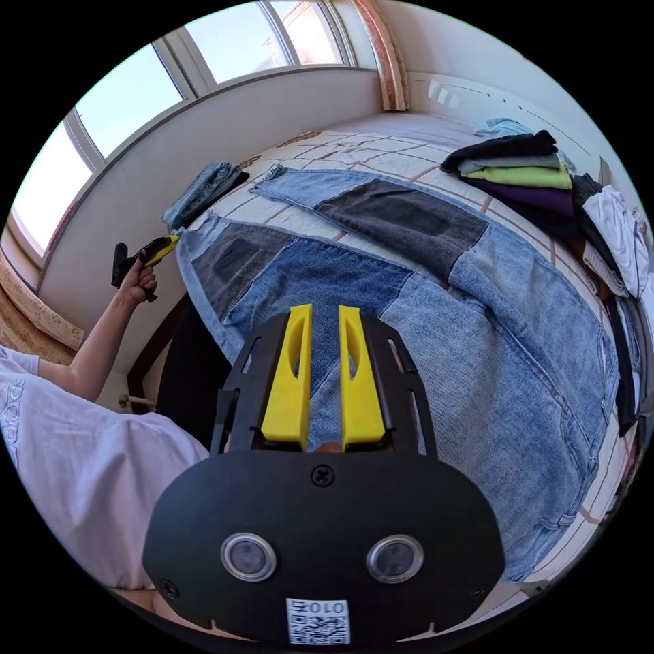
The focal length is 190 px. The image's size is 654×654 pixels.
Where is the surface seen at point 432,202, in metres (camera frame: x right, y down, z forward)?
(0.201, -0.253, 0.284)

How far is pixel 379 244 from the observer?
0.26 metres

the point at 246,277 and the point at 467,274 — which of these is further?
the point at 246,277

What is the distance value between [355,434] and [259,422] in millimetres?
35

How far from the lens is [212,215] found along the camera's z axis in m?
0.47

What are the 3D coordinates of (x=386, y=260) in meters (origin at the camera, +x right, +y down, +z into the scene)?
(0.078, -0.098, 0.236)

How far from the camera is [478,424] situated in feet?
0.48

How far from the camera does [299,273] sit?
0.27 metres

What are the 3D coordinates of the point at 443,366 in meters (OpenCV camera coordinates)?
(0.117, 0.033, 0.171)

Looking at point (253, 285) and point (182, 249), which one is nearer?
point (253, 285)

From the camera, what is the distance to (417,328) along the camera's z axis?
7.59 inches

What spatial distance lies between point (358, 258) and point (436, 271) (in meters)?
0.11

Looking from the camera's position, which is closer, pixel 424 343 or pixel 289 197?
pixel 424 343

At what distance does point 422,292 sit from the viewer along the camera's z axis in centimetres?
20.0

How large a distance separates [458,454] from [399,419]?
0.510 ft

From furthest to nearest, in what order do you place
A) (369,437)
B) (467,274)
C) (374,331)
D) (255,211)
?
(255,211) > (467,274) > (374,331) > (369,437)

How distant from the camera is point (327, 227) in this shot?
31.1cm

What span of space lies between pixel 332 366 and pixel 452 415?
13.8cm

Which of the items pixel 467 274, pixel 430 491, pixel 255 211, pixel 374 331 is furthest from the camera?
pixel 255 211

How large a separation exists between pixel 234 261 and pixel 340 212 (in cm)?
22.1

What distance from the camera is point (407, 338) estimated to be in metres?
0.20

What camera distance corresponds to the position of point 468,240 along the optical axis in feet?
0.78

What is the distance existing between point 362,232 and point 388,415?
27.2 centimetres
